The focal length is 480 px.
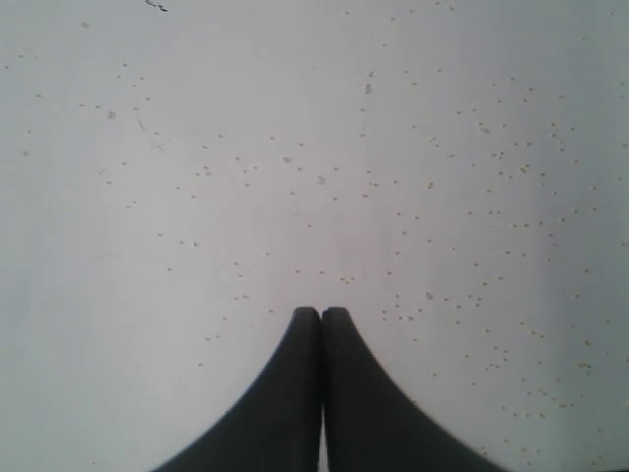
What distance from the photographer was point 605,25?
0.279m

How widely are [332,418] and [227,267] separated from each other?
0.708 feet

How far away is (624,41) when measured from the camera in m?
0.279

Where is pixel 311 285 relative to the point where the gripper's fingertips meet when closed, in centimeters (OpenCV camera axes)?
(-0.3, 1.0, 16.5)

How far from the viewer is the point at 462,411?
0.284 meters

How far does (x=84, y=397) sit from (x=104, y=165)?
136 mm

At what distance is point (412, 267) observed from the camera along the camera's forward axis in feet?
0.930

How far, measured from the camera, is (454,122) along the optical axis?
0.282 m

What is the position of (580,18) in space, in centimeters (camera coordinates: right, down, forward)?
(15.3, -11.2, 28.0)

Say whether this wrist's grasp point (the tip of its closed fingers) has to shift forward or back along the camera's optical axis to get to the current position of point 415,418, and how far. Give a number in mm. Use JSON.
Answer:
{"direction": "back", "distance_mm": 48}

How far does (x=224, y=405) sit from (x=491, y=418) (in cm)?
15.6

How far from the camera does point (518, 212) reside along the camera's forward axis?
282 mm

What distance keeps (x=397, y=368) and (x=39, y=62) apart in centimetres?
27.4

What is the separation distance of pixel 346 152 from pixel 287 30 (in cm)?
7.8

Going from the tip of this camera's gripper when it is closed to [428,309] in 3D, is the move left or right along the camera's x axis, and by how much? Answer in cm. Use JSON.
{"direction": "right", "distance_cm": 6.5}

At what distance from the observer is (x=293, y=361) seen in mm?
89

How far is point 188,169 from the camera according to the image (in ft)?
0.929

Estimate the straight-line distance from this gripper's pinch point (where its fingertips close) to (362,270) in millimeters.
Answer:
166

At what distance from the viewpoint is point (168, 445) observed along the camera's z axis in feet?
0.942

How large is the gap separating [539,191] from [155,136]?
0.737 ft

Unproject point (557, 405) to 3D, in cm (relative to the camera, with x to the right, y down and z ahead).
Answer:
(14.2, 11.1, 28.3)

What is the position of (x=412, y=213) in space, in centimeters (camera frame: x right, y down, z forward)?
(5.8, 0.0, 28.3)
